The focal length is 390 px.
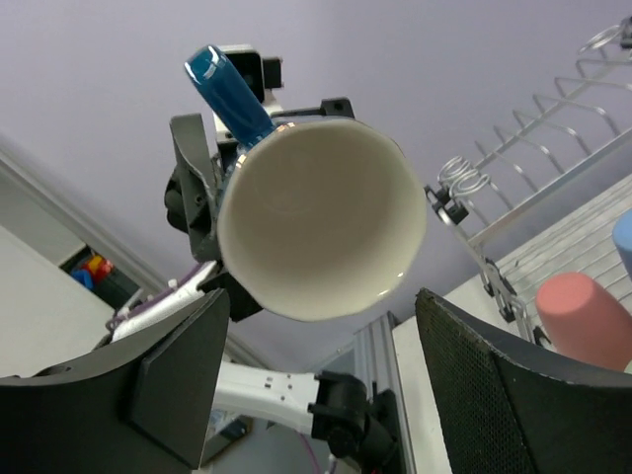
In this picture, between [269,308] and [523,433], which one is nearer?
[523,433]

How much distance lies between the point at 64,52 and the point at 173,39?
18.2cm

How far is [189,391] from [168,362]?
0.018m

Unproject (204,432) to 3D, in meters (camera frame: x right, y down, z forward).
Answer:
(-0.037, 0.059, 0.120)

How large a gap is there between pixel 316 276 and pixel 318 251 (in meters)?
0.011

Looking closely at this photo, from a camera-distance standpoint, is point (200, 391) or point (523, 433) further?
point (200, 391)

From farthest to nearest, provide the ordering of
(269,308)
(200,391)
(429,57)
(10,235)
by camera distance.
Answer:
(10,235) > (429,57) > (269,308) > (200,391)

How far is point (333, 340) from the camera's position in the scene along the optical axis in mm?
840

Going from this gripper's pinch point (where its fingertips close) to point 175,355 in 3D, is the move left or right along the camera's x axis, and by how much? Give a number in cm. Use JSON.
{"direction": "left", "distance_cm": 3.6}

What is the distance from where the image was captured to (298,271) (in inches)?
6.33

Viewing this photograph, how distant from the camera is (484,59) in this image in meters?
0.583

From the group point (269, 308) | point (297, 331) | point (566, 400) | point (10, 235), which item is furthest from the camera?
point (10, 235)

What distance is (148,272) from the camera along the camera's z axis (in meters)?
0.763

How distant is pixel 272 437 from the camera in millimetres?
789

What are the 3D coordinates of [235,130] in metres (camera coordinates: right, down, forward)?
(-0.032, -0.040, 0.139)

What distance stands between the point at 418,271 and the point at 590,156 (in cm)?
40.3

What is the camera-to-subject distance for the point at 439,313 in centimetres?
12.0

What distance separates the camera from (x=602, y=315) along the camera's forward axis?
33.3cm

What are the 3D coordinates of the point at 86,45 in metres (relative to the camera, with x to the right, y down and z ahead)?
(-0.375, -0.311, 0.605)

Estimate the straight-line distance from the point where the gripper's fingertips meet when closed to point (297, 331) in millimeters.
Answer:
710

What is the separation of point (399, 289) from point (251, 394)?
0.376 metres

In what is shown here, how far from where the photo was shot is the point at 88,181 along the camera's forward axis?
70.3cm

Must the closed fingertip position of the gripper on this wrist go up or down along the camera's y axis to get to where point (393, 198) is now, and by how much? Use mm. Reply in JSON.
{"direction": "up", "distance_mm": 35}

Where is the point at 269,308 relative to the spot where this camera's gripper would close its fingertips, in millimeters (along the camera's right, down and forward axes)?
(-20, 8, 2)

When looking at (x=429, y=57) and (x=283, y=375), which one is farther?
(x=429, y=57)

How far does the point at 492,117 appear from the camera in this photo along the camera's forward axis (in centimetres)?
61.9

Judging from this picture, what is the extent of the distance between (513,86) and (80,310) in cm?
292.5
